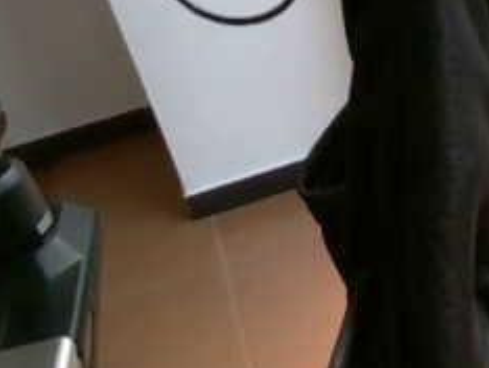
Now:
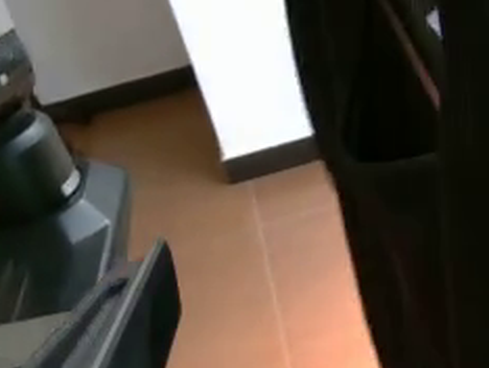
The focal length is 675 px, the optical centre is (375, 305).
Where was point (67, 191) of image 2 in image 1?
[42, 229]
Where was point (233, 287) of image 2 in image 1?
[199, 320]
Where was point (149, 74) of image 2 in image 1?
[107, 116]
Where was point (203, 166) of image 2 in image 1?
[166, 203]
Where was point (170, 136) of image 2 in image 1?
[132, 176]
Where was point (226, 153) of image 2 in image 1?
[188, 190]
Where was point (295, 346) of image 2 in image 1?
out of view
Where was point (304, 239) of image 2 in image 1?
[267, 270]
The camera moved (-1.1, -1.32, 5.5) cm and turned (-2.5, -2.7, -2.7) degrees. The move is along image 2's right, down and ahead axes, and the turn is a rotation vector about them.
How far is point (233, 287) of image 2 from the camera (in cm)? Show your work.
Match in image 1: (199, 320)
Lens distortion: small
With the camera's turn undone = (199, 320) rotated by (2.5, 2.7, 2.7) degrees = (233, 283)
Shift in y = 283 - 287 = -4 px, too small to triangulate
Estimated depth ≈ 179.6 cm
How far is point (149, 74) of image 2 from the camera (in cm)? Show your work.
Match in image 1: (107, 116)
Lens distortion: small
With the camera's turn undone = (107, 116) rotated by (2.5, 2.7, 2.7) degrees = (150, 76)
Shift in y = 76 - 74 = 2 px, too small to triangulate
Estimated depth ≈ 253.1 cm
